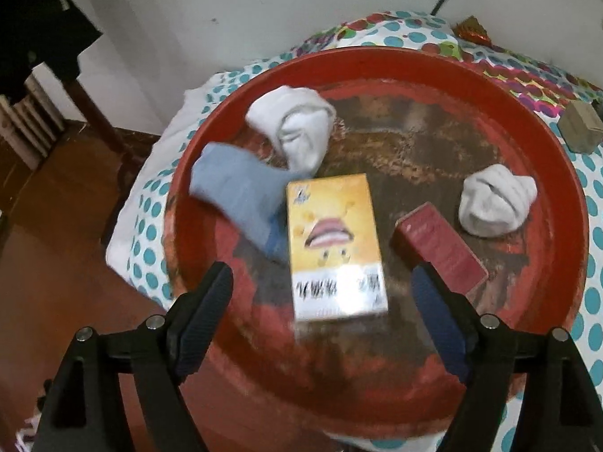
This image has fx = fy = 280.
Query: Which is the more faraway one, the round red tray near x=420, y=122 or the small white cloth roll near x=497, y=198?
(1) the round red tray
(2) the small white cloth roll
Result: 1
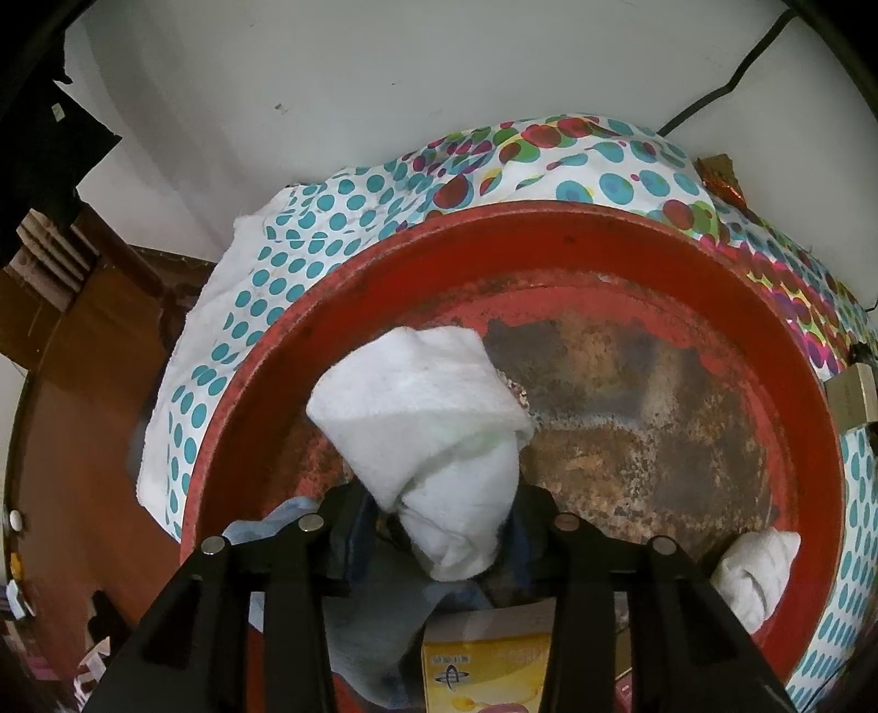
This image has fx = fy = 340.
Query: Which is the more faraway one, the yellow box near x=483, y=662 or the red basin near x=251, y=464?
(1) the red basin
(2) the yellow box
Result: 1
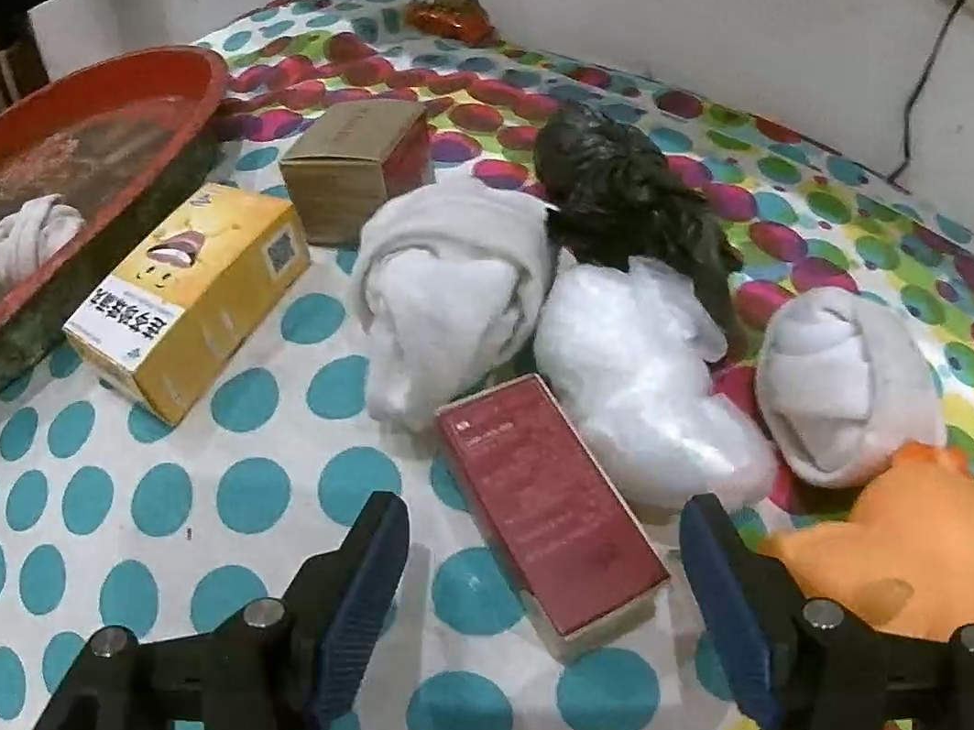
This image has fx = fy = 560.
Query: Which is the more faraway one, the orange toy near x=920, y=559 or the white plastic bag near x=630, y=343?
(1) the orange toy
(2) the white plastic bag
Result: 2
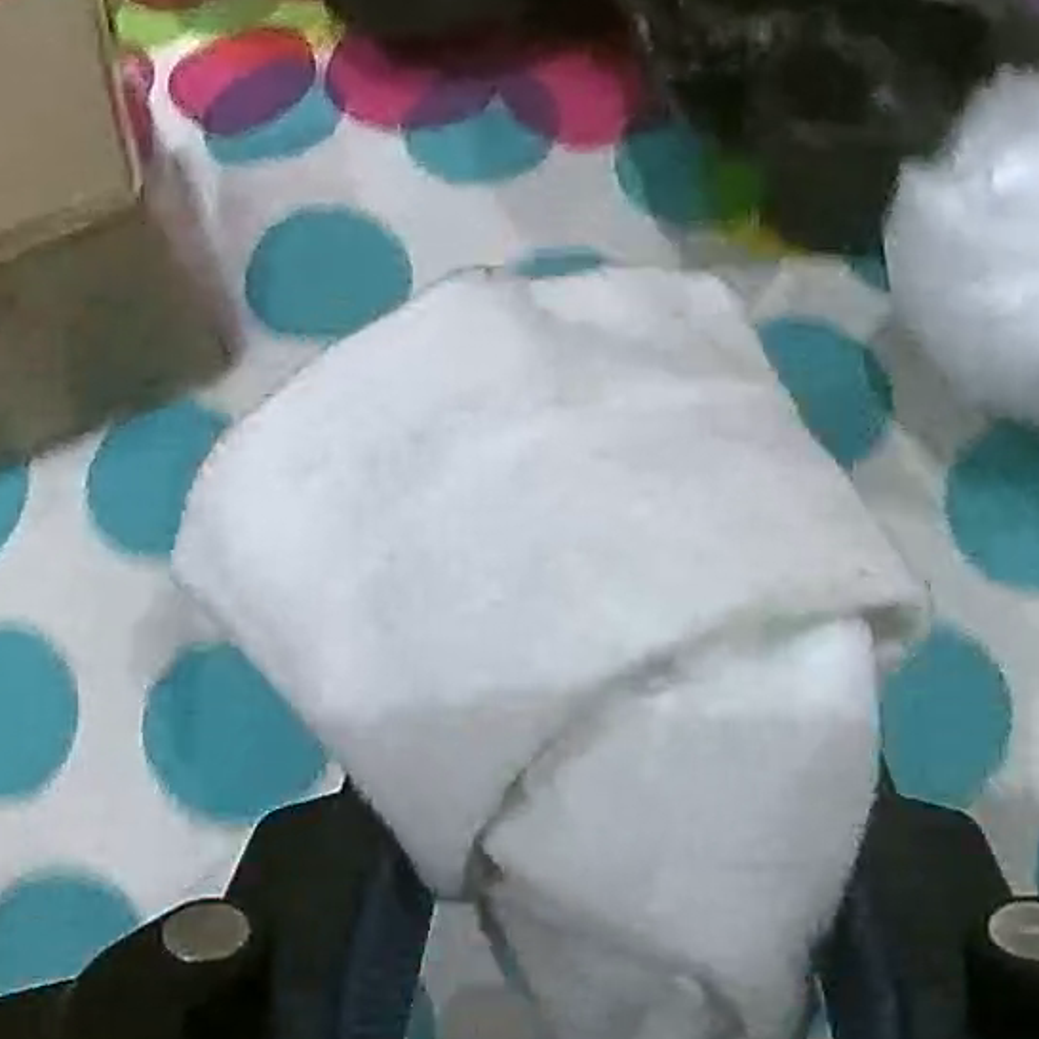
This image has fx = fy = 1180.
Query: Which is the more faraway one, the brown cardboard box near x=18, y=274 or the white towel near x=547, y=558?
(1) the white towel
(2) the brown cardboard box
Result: 2
